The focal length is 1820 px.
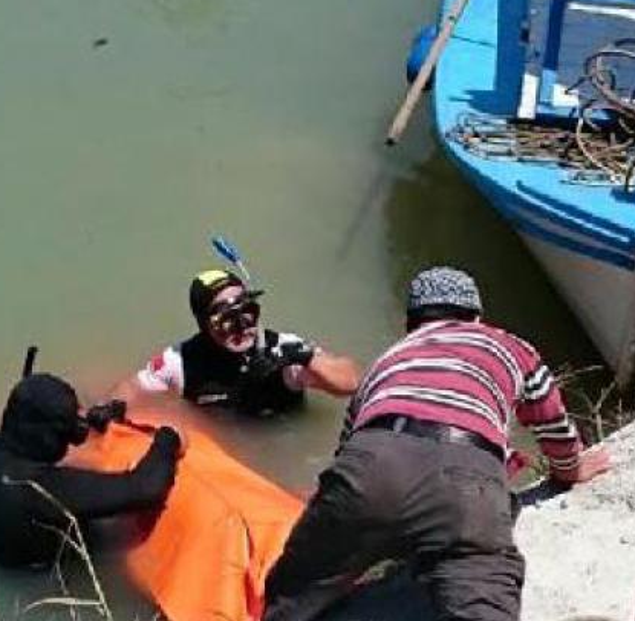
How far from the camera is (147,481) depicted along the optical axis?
543 centimetres

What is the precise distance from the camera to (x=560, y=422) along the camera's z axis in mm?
4871

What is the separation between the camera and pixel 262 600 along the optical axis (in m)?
5.07

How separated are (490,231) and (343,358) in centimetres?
152

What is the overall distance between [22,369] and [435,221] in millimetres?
2052

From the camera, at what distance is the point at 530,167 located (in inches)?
266

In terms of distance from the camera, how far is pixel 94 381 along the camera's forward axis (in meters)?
6.90

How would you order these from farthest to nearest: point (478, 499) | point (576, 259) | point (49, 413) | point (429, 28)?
point (429, 28)
point (576, 259)
point (49, 413)
point (478, 499)

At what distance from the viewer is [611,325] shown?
21.7 ft

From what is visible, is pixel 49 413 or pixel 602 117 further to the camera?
pixel 602 117

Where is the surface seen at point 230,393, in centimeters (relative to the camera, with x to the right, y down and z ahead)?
(-30, 29, 635)

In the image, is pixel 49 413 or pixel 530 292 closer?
pixel 49 413

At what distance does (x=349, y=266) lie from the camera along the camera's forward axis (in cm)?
760

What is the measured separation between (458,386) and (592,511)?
758 millimetres

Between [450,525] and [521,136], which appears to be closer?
[450,525]

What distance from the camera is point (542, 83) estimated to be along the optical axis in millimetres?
7104

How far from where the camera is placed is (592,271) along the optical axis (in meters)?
6.55

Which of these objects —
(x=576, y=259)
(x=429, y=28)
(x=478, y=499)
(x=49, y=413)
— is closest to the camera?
(x=478, y=499)

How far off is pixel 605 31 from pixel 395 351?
3027mm

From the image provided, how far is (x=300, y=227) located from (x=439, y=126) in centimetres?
97

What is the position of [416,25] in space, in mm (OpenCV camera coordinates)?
(529, -1515, 9618)

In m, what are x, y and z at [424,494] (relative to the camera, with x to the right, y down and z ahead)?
(0.25, 0.43, 4.31)

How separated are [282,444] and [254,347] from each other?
16.7 inches
